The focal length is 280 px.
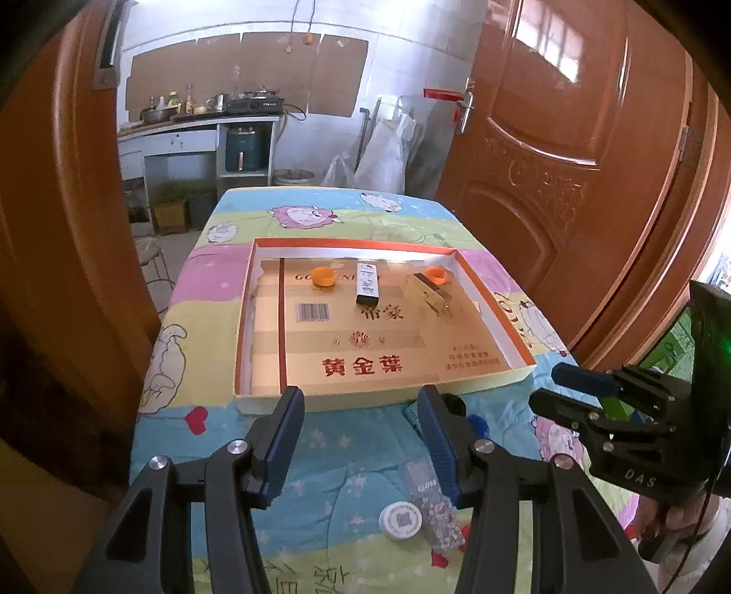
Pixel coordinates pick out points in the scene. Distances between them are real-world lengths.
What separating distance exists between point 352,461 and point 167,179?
209.5 centimetres

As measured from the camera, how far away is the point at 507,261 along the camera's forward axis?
30.47 inches

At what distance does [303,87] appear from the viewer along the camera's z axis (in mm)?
1422

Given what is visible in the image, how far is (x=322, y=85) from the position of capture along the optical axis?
4.736 feet

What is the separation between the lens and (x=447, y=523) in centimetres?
15.4

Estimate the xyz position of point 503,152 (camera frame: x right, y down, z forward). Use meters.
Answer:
(0.449, -0.535, 0.702)

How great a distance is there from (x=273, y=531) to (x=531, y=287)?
2.640 feet

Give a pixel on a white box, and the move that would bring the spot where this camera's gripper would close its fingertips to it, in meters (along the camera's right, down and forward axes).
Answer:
(366, 286), offset (0.004, -0.073, 0.195)

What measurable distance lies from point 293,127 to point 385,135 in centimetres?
72.3

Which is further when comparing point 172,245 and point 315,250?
point 172,245

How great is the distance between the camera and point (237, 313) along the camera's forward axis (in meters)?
0.281

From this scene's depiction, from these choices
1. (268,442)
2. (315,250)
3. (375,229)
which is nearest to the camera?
(268,442)

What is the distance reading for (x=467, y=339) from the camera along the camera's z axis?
1.041 ft

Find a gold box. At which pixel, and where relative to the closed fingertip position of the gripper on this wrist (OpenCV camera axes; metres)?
[429,295], offset (0.083, -0.065, 0.211)

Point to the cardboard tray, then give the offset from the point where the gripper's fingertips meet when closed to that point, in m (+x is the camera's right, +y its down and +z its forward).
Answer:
(471,329), offset (0.135, -0.023, 0.201)

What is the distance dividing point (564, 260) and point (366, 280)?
22.43 inches

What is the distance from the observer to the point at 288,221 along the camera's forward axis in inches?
17.86

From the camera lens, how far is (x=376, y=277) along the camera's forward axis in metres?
0.365

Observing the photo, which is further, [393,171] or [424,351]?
[393,171]

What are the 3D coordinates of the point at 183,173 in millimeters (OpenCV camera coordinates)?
(-1225, -999, 1438)
